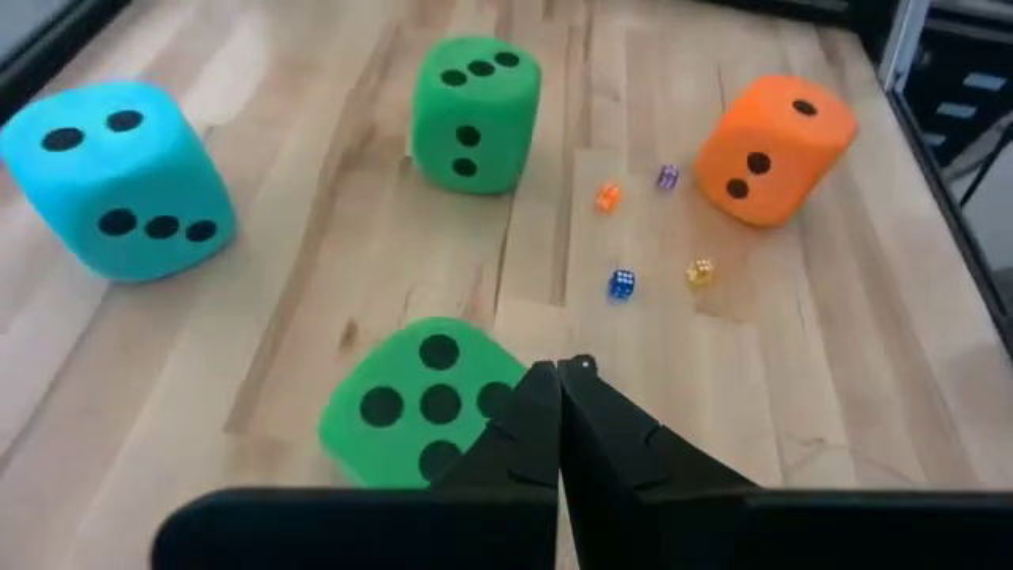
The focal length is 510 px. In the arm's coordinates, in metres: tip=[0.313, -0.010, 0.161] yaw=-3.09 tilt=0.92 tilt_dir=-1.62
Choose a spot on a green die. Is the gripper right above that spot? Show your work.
Green die: pixel (413, 404)
Spot straight below the gripper: (488, 514)
Error right in the image: about -0.037 m
Error up in the image: about 0.028 m
Image right, in the arm's axes = (cos(yaw), sin(yaw)) = (cos(-3.09), sin(-3.09)) = (-0.999, -0.052)
Image up, in the arm's axes = (-sin(yaw), cos(yaw)) = (0.052, -0.999)
Move = error right * image right + error up * image up = -0.037 * (-0.999, -0.052) + 0.028 * (0.052, -0.999) = (0.038, -0.026) m
Goal = tip + move = (0.313, -0.010) + (0.038, -0.026) = (0.351, -0.036) m
Distance to move = sqrt(0.038^2 + (-0.026)^2) = 0.046 m
Lined up (within 0.02 m)? 0.046 >= 0.02, so no
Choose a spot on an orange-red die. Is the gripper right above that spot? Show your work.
Orange-red die: pixel (785, 132)
Spot straight below the gripper: (488, 514)
Error right in the image: about 0.187 m
Error up in the image: about 0.225 m
Image right, in the arm's axes = (cos(yaw), sin(yaw)) = (cos(-3.09), sin(-3.09)) = (-0.999, -0.052)
Image up, in the arm's axes = (-sin(yaw), cos(yaw)) = (0.052, -0.999)
Move = error right * image right + error up * image up = 0.187 * (-0.999, -0.052) + 0.225 * (0.052, -0.999) = (-0.175, -0.234) m
Goal = tip + move = (0.313, -0.010) + (-0.175, -0.234) = (0.138, -0.244) m
Distance to move = sqrt((-0.175)^2 + (-0.234)^2) = 0.292 m
Lined up (within 0.02 m)? 0.292 >= 0.02, so no
